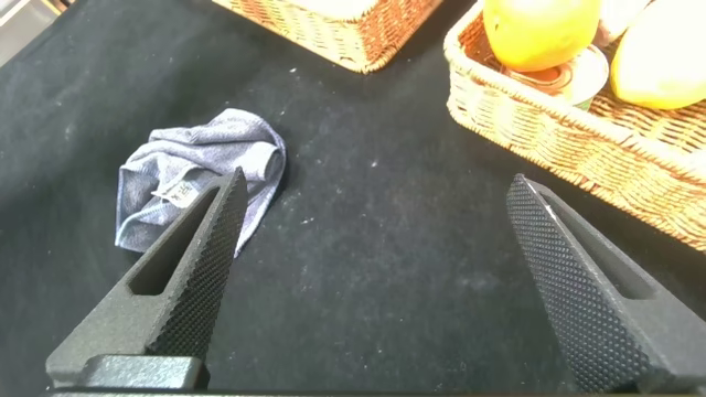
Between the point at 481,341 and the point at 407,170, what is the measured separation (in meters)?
0.14

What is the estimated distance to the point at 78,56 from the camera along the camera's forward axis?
0.51m

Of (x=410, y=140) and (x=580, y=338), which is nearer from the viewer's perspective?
(x=580, y=338)

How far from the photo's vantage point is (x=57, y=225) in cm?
37.9

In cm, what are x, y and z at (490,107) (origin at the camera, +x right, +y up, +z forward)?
(10.1, 6.8, 25.8)

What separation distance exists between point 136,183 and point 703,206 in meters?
0.40

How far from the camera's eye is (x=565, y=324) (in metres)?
0.09

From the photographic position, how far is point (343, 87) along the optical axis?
35.3cm

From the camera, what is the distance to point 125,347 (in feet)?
0.22

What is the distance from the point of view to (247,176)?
30.2 cm

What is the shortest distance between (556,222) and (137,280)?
0.11 metres

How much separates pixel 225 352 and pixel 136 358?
231mm

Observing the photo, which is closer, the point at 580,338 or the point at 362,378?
the point at 580,338

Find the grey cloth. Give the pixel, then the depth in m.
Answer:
(193, 182), 0.295 m

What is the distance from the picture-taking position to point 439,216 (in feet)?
0.89

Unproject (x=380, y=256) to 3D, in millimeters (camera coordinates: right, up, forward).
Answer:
(23, -41, 272)

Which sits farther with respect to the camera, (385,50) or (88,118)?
(88,118)

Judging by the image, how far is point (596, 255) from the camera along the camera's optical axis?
89mm
